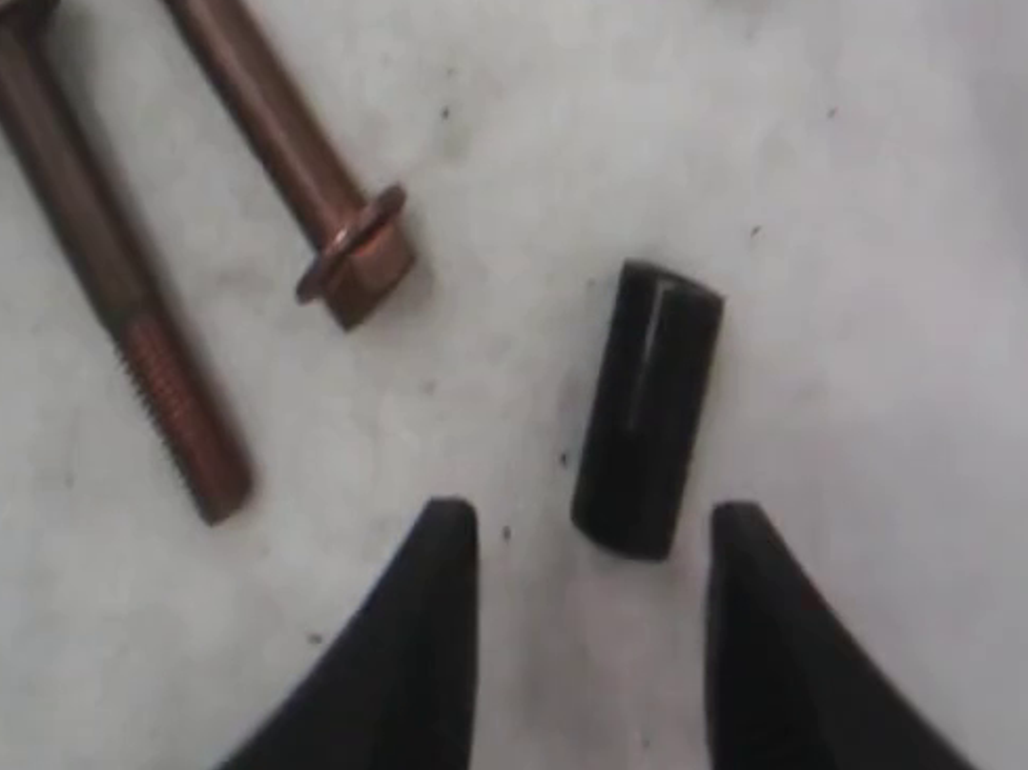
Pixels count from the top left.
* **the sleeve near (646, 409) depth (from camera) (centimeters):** 15
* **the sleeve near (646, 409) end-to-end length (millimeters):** 42
